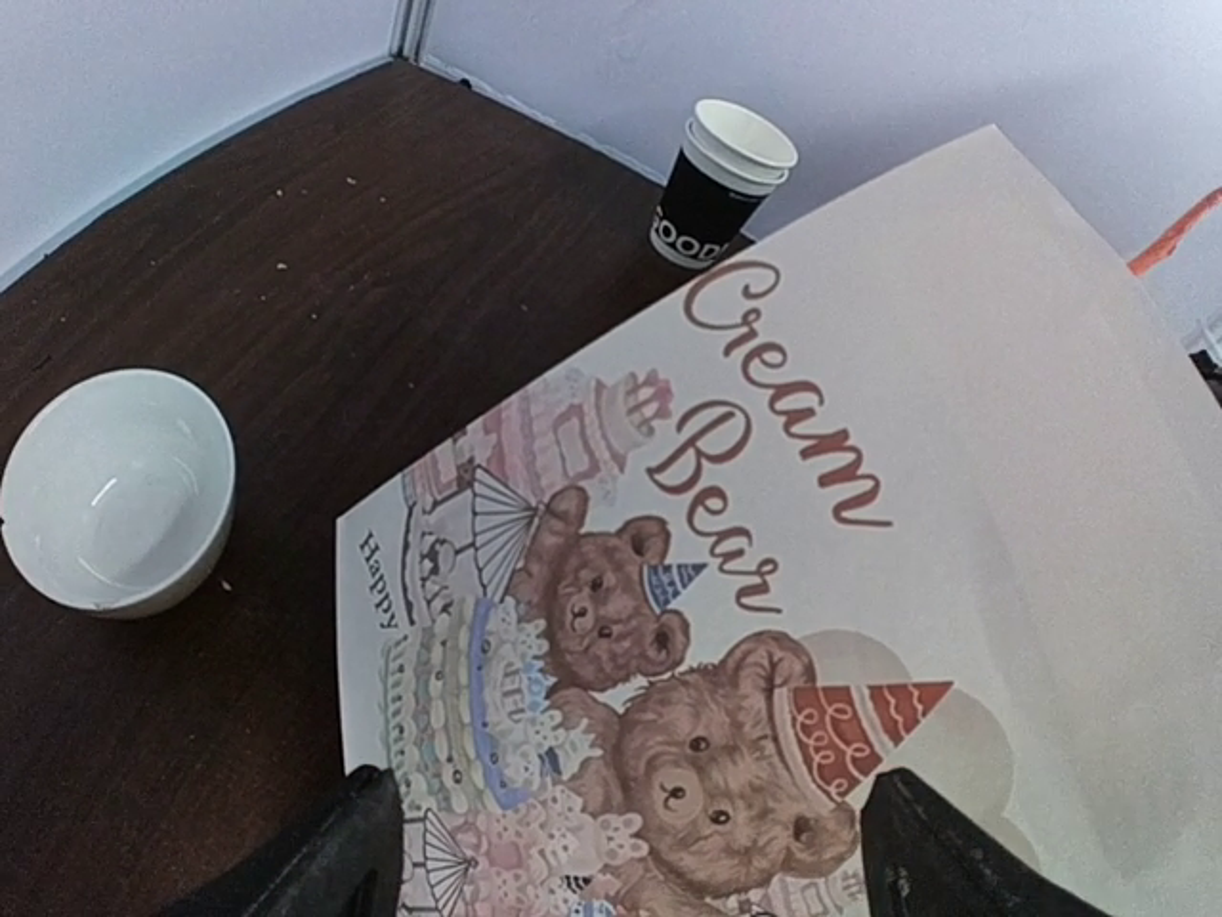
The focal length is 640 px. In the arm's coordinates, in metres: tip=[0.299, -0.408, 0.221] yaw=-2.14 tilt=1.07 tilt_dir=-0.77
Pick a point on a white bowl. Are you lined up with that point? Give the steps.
White bowl: at (117, 488)
Spot straight below the gripper: (480, 841)
Error right in the picture ≈ -0.206 m
Error up in the picture ≈ 0.126 m
Picture right, in the arm's axes = (cos(yaw), sin(yaw)) = (cos(-2.14), sin(-2.14)) = (-0.539, -0.842)
Picture up, in the arm's axes = (-sin(yaw), cos(yaw)) = (0.842, -0.539)
Move = error right · picture right + error up · picture up = -0.206 · (-0.539, -0.842) + 0.126 · (0.842, -0.539) = (0.217, 0.106) m
Target = tip + move = (0.299, -0.408) + (0.217, 0.106) = (0.516, -0.302) m
Length of the move = √(0.217² + 0.106²) = 0.242 m
Lined up (within 0.02 m)? 0.242 ≥ 0.02, so no
